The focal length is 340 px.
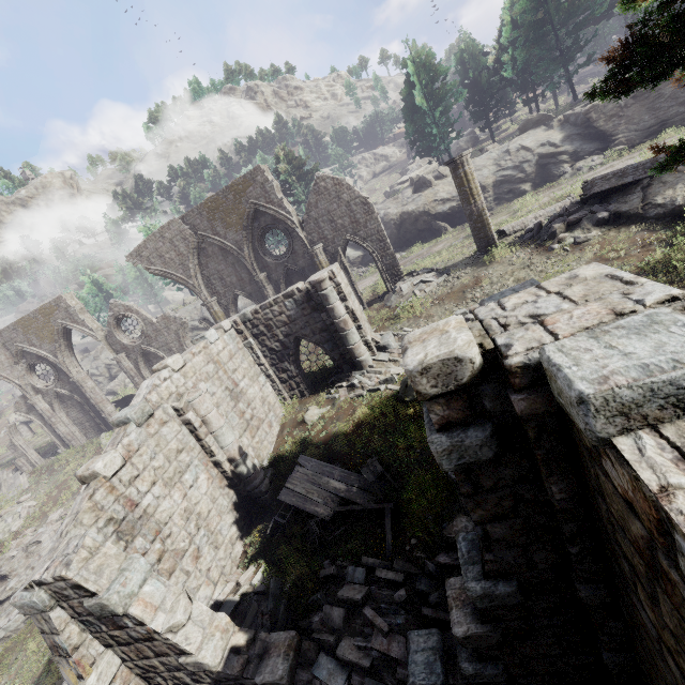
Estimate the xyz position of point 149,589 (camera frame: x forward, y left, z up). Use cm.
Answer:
(649, 366, -468)

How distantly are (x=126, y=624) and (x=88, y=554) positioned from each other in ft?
4.76

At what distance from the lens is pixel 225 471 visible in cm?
1093

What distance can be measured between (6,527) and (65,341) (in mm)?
11362

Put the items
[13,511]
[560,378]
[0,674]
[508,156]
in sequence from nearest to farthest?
[560,378] < [0,674] < [13,511] < [508,156]

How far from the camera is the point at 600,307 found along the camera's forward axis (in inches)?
107

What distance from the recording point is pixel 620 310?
257 centimetres

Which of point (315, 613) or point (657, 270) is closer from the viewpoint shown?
point (315, 613)

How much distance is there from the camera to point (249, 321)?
14.6 m

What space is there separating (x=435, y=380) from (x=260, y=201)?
18418 mm

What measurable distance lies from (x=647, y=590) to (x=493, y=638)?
11.2 feet

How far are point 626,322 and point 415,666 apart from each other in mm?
6867

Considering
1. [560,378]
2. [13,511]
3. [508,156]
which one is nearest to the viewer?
[560,378]

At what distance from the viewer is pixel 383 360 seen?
45.7ft

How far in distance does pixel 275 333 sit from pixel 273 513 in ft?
22.7

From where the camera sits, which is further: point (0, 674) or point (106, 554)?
point (0, 674)

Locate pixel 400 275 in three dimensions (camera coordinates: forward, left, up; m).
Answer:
(19.03, -3.24, 3.72)

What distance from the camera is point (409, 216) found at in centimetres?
2994

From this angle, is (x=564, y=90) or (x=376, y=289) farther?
(x=564, y=90)

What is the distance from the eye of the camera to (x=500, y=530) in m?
3.96

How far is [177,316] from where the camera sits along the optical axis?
22469mm

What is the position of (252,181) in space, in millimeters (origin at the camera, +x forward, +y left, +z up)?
(18484, 4881, 8693)

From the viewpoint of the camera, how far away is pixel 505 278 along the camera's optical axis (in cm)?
1464
